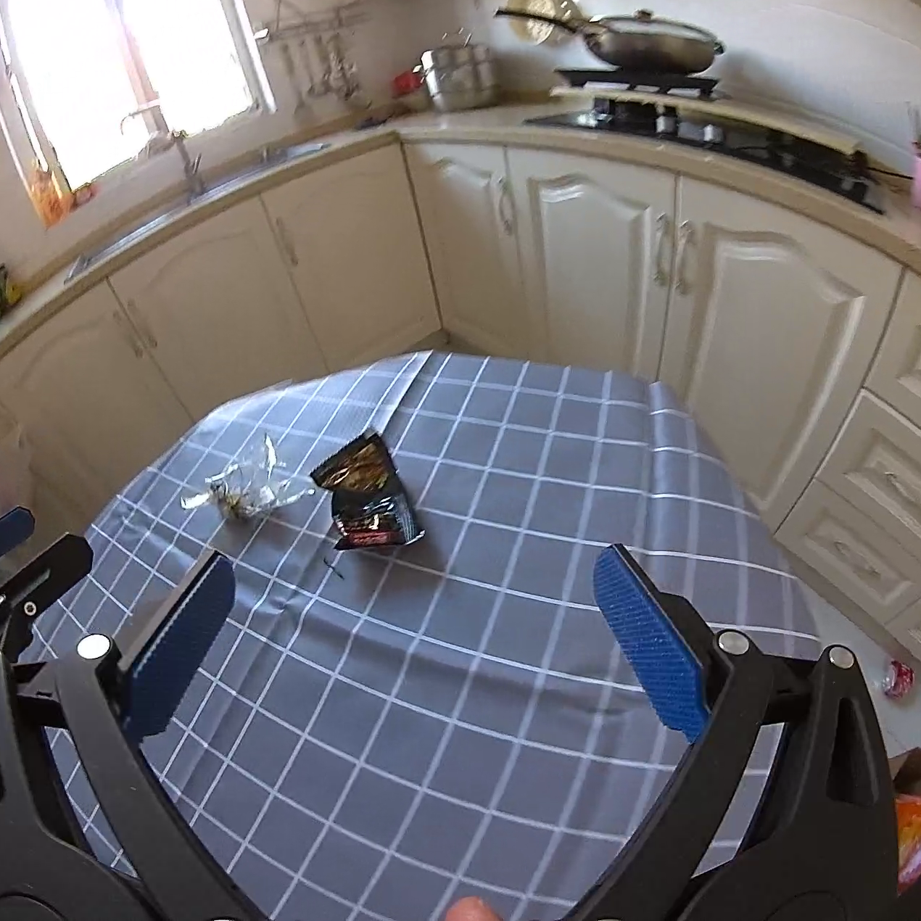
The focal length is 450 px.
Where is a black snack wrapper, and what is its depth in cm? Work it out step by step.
Location: (373, 513)
Edges: (331, 511), (401, 482)
Span in the image = √((401 - 331)² + (511 - 482)²) = 76 px
Real span ≈ 4.7 cm
Depth = focal length · real span / span in the image = 450 · 4.7 / 76 = 27.8 cm
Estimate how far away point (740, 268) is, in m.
0.551
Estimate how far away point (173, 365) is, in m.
1.049
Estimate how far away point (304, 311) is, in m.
1.203
